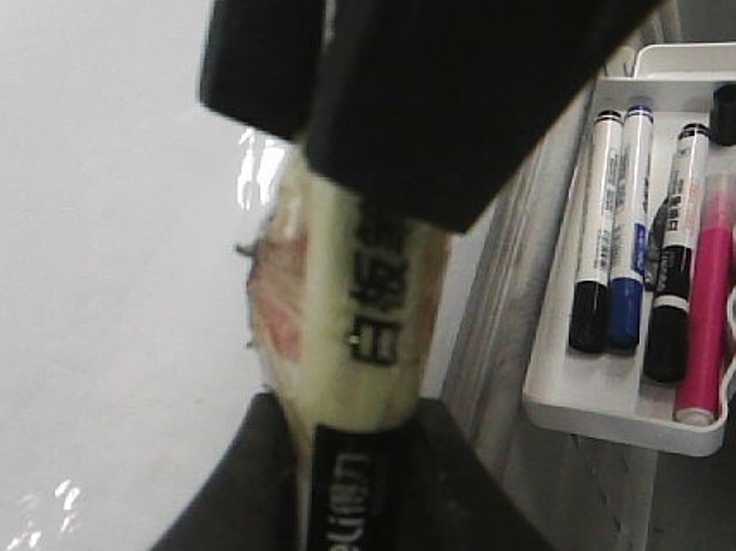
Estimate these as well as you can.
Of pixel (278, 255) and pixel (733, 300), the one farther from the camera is pixel (733, 300).
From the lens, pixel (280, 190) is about 10.0 cm away.
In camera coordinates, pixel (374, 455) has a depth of 9.9 cm.
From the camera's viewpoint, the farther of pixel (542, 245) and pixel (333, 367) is pixel (542, 245).
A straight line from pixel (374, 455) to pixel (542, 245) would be 16.0 cm long.
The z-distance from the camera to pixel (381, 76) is 7.9 cm.
